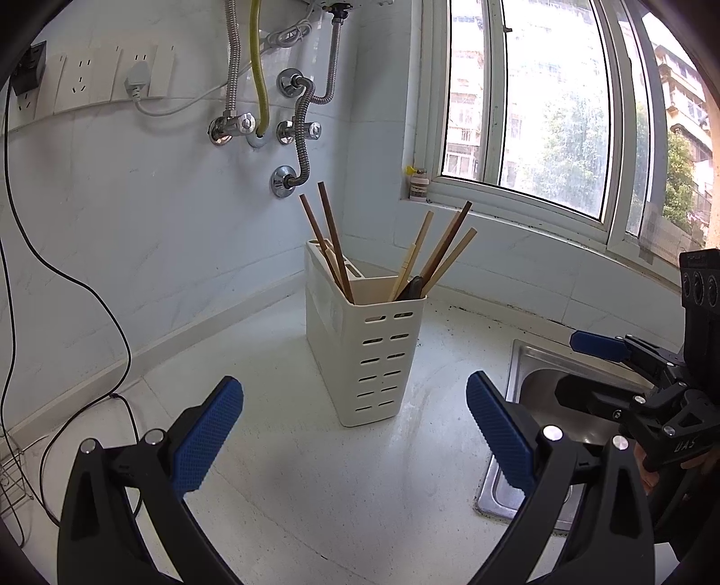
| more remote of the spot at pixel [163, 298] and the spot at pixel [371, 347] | spot at pixel [163, 298] |
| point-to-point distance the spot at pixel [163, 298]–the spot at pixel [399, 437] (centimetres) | 38.8 |
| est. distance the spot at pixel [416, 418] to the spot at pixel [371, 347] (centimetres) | 14.2 |
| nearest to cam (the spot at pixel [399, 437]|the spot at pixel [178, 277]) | spot at pixel [399, 437] |
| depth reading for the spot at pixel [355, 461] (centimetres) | 26.7 |
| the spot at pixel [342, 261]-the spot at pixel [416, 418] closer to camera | spot at pixel [342, 261] |
